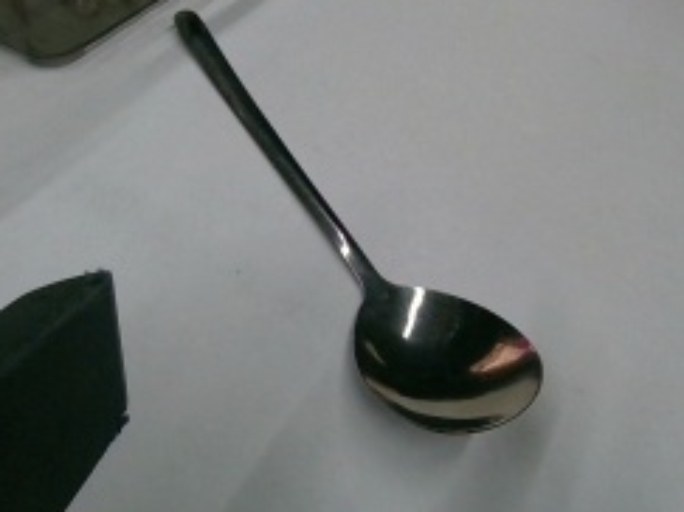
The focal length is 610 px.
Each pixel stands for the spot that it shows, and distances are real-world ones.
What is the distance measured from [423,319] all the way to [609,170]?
0.321 ft

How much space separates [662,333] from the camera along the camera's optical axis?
0.16 m

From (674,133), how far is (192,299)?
6.83 inches

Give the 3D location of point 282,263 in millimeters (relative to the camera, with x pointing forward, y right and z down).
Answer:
(165, -16, 2)

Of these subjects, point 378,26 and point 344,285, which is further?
point 378,26

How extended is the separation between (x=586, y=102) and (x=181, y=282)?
156 mm

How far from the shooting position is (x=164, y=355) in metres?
0.15

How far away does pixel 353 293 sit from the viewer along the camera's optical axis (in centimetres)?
16.0

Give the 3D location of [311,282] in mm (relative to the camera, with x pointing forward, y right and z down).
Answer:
(161, -8, 7)

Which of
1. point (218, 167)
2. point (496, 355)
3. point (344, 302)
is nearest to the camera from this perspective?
point (496, 355)

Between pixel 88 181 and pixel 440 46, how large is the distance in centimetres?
13.6

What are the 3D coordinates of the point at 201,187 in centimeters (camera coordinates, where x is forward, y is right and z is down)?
(17.9, -4.1, -2.0)

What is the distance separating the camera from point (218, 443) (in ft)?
0.44

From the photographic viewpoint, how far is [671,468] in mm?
136

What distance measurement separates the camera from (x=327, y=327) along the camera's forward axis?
0.15m

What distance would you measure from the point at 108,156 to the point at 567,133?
0.15 m

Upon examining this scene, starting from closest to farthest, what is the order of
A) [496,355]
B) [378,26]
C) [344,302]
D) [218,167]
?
[496,355] < [344,302] < [218,167] < [378,26]

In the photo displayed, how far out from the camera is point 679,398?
0.483ft

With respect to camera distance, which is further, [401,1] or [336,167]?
[401,1]

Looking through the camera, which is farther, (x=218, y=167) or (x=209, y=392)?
(x=218, y=167)

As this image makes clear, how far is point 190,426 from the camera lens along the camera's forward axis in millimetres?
136

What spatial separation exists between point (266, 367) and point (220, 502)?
0.03 m

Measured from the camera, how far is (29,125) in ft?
0.62
